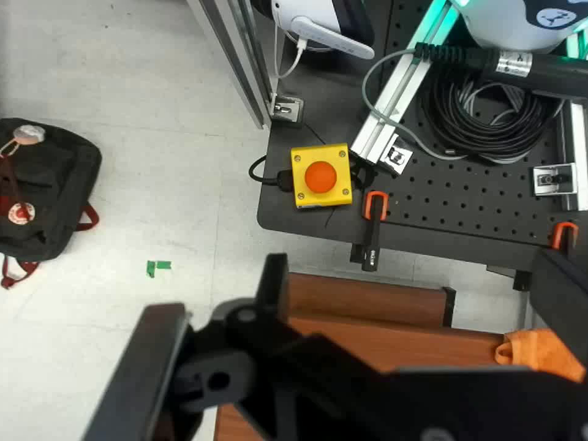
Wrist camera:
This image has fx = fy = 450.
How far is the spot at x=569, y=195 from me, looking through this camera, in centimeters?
57.3
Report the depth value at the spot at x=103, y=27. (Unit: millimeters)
1388
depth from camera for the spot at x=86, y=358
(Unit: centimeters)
144.6
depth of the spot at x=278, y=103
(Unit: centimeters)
61.8
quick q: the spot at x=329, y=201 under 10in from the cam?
No
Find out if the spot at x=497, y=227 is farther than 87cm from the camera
No
